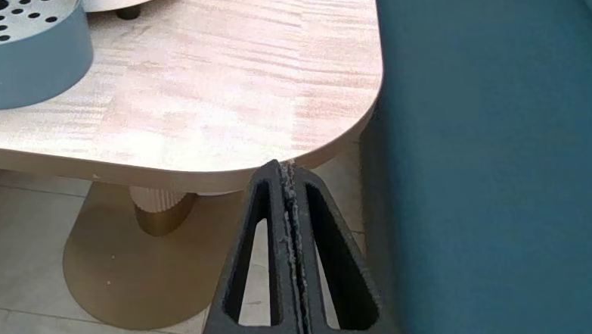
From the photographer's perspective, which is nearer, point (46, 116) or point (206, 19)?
point (46, 116)

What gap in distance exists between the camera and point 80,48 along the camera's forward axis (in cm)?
34.8

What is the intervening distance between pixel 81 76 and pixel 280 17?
18.5cm

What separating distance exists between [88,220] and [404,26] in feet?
2.644

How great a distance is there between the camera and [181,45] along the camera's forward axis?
0.400 meters

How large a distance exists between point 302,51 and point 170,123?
136 mm

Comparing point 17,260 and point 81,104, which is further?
point 17,260

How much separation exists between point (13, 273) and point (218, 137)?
2.895 feet

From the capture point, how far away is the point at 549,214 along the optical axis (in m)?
0.696

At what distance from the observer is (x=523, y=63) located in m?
0.947

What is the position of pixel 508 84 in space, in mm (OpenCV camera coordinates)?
(362, -141, 901)

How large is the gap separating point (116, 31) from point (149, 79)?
2.93 inches

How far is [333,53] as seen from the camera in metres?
0.414

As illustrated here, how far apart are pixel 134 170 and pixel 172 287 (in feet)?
2.480

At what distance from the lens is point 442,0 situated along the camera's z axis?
109.6 cm

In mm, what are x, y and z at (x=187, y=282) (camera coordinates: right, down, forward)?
(-235, 247, 1009)

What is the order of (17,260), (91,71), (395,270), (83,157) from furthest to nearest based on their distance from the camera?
(17,260) → (395,270) → (91,71) → (83,157)

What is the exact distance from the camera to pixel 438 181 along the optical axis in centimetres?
71.9

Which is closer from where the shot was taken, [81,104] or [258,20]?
[81,104]

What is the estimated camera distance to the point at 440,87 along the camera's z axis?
2.877ft

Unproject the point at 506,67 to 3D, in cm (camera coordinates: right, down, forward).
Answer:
(37.4, -17.8, 93.9)

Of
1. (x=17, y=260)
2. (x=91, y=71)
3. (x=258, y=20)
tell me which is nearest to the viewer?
(x=91, y=71)

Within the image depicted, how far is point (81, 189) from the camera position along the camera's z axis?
1.152 meters
